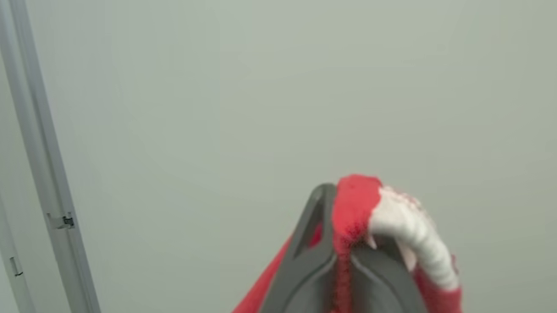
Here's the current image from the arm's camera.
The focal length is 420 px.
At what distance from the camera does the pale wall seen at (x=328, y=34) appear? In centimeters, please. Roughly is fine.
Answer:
It's roughly 62 centimeters from the lens.
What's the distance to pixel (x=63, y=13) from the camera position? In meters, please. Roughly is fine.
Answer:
I'd say 0.75 meters.
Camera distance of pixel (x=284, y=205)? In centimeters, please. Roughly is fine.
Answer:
The depth is 70 centimeters.
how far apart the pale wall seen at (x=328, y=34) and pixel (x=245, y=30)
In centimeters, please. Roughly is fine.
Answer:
Roughly 13 centimeters in a straight line.
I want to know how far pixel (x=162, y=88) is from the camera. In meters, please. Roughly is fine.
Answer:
About 0.72 meters from the camera.
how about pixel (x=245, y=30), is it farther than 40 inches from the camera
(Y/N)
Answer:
N
